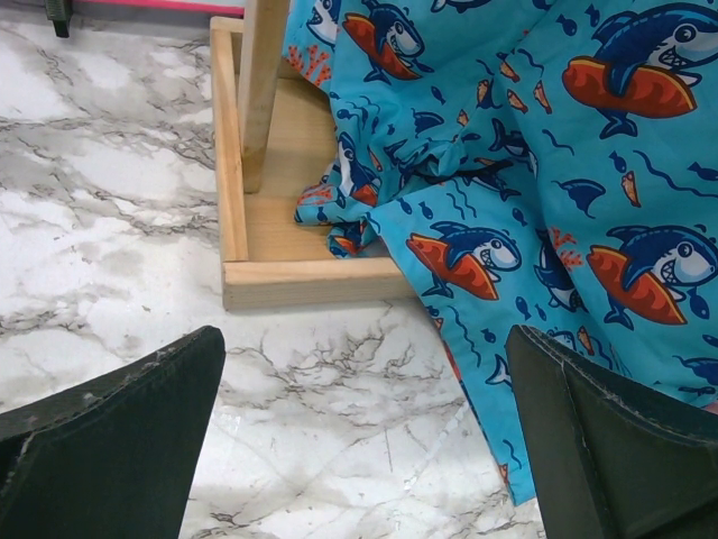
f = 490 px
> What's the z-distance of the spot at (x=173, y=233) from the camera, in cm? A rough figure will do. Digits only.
38
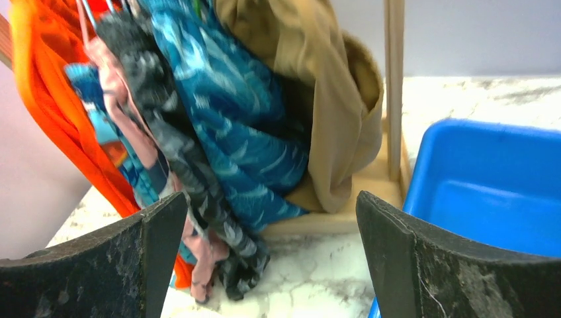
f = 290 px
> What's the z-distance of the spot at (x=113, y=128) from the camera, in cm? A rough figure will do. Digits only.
25
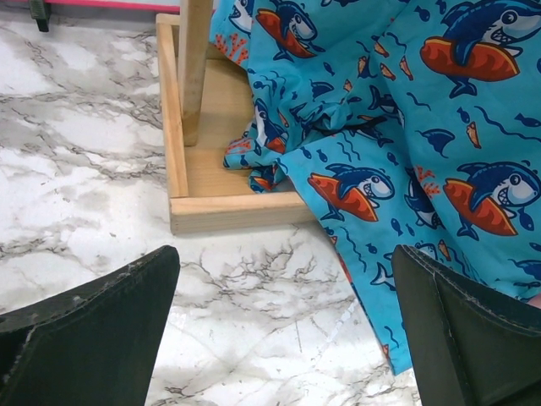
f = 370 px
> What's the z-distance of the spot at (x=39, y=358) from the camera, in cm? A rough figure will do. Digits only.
7
